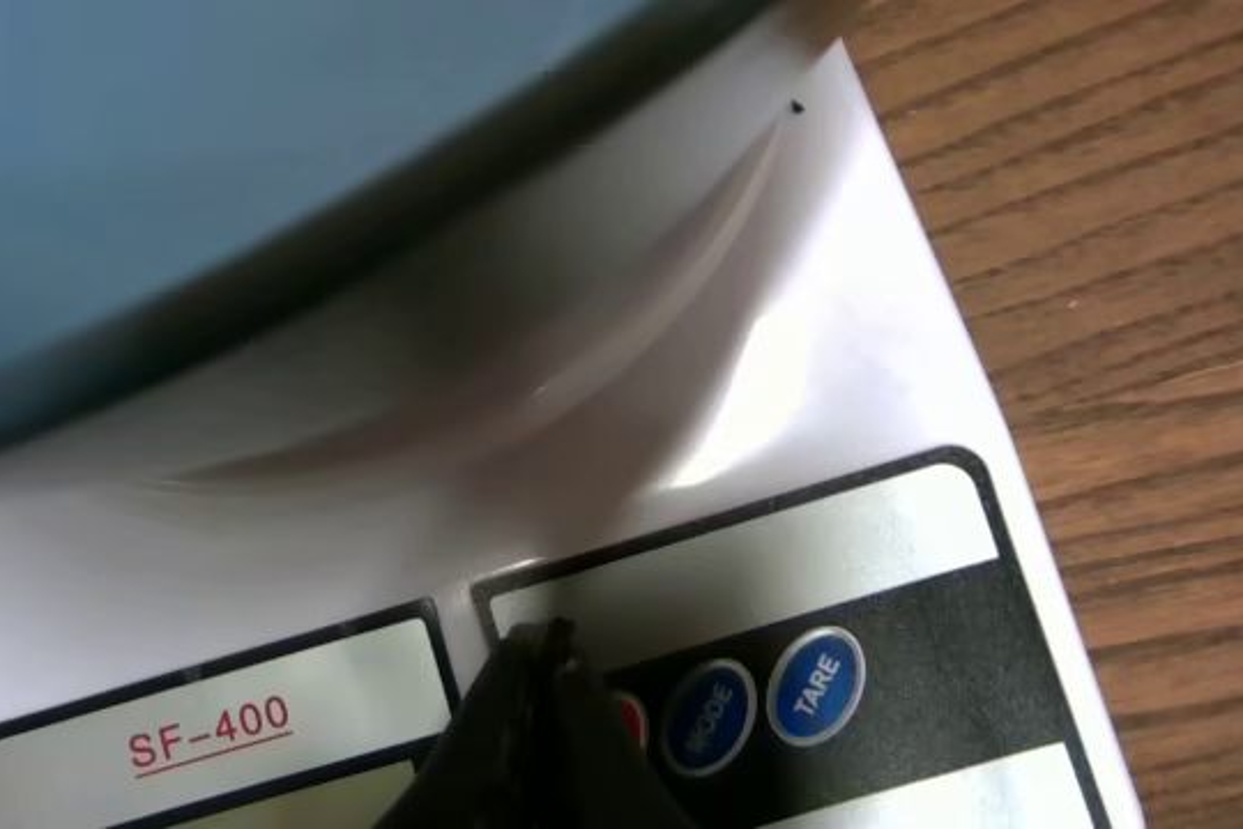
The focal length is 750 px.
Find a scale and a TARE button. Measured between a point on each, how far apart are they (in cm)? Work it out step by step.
Scale: at (208, 636), depth ≈ 10.0 cm
TARE button: at (816, 687), depth ≈ 9.4 cm
Difference in the image plane ≈ 8.0 cm
Depth difference = 10.0 - 9.4 = 0.6 cm
Total distance = sqrt(difference in the image plane^2 + depth difference^2) = sqrt(8.0^2 + 0.6^2) = 8.0 cm
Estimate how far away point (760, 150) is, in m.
0.105
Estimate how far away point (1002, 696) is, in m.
0.093
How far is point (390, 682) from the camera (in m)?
0.098
